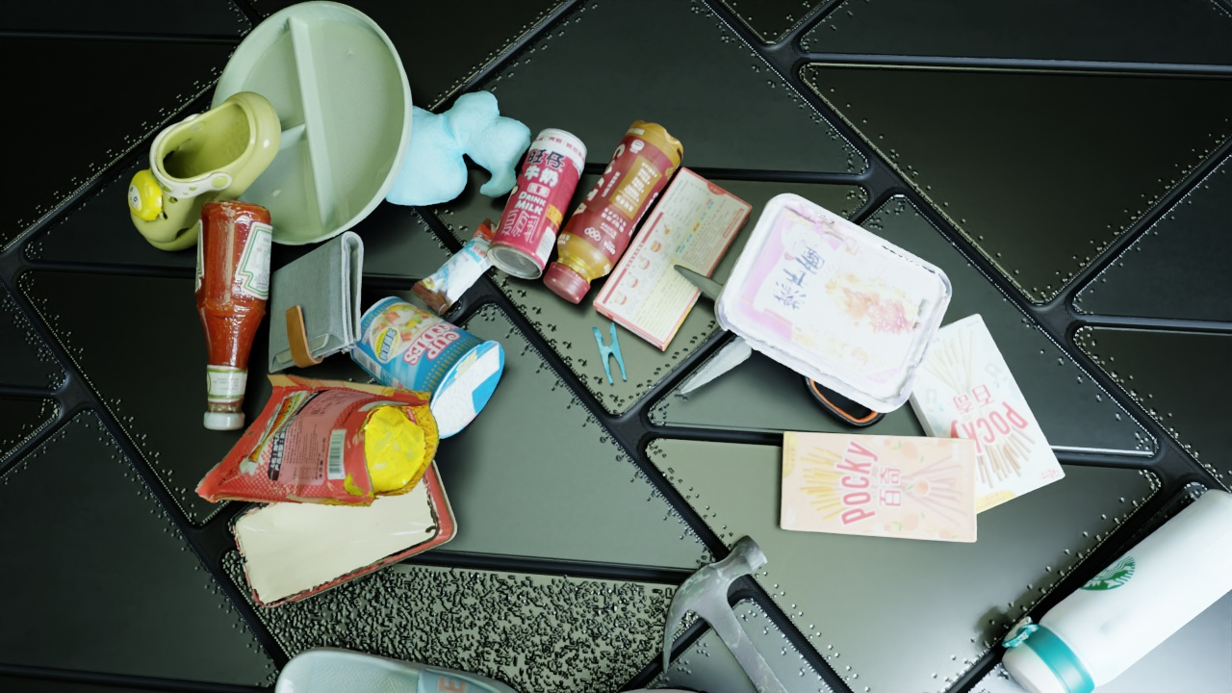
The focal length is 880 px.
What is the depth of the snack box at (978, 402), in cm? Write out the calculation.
Opposite edges: (939, 328), (1027, 493)
Actual size ≈ 16.3 cm
Size in pixels = √((1027 - 939)² + (493 - 328)²) = 187 px
Depth = focal length · actual size / size in pixels = 880 · 16.3 / 187 = 76.7 cm
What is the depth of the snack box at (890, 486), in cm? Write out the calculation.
Opposite edges: (780, 483), (975, 491)
Actual size ≈ 16.5 cm
Size in pixels = √((975 - 780)² + (491 - 483)²) = 195 px
Depth = focal length · actual size / size in pixels = 880 · 16.5 / 195 = 74.5 cm
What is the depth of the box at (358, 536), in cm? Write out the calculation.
Opposite edges: (242, 564), (451, 506)
Actual size ≈ 18.6 cm
Size in pixels = √((451 - 242)² + (564 - 506)²) = 217 px
Depth = focal length · actual size / size in pixels = 880 · 18.6 / 217 = 75.4 cm
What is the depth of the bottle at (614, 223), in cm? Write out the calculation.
Opposite edges: (665, 128), (556, 294)
Actual size ≈ 18.2 cm
Size in pixels = √((665 - 556)² + (294 - 128)²) = 199 px
Depth = focal length · actual size / size in pixels = 880 · 18.2 / 199 = 80.5 cm
